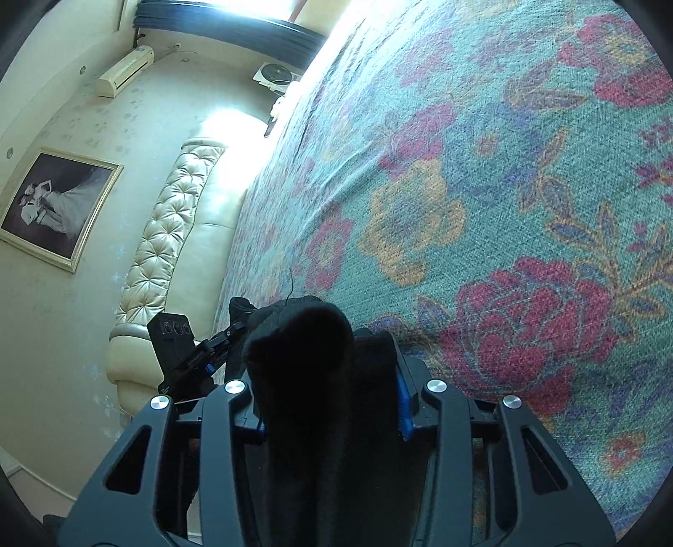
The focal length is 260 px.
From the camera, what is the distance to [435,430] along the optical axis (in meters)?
0.062

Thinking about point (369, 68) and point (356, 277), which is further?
point (369, 68)

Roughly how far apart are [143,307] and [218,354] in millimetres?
1176

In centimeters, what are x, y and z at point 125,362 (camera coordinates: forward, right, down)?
(88.0, -101.8, 42.4)

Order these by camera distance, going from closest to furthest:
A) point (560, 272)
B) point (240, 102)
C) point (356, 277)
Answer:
point (560, 272)
point (356, 277)
point (240, 102)

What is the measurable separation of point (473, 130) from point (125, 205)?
6.650ft

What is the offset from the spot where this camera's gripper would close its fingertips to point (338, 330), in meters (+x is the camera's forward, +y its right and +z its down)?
(-0.041, -0.001, -0.017)

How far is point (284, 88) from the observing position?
6.852 ft

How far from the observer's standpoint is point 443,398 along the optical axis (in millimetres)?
70

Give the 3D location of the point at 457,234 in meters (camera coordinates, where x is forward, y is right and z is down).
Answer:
(0.106, 0.052, -0.017)

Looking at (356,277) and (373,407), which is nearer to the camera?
(373,407)

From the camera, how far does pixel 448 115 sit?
121mm

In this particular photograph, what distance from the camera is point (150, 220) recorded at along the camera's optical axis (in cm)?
124.0

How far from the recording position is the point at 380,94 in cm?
20.8

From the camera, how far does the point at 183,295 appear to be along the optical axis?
1.126 metres

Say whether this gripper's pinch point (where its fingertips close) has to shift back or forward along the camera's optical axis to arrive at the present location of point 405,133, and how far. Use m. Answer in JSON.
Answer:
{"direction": "forward", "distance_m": 0.028}

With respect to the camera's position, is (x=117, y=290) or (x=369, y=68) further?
(x=117, y=290)

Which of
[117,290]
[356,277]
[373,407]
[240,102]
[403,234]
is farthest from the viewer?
[240,102]

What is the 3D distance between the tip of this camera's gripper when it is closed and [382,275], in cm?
4.7

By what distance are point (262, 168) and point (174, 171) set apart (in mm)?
841

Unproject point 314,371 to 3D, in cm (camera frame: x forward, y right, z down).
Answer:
(8.4, -0.8, 3.3)

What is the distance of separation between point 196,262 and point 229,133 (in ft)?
3.270

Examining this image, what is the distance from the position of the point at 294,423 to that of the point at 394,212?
124 millimetres

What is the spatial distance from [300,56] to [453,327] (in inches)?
122.78

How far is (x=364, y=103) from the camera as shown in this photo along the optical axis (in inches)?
9.32

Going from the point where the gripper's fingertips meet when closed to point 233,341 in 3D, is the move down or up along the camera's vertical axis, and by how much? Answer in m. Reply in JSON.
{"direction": "down", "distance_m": 0.037}

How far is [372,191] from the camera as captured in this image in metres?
0.179
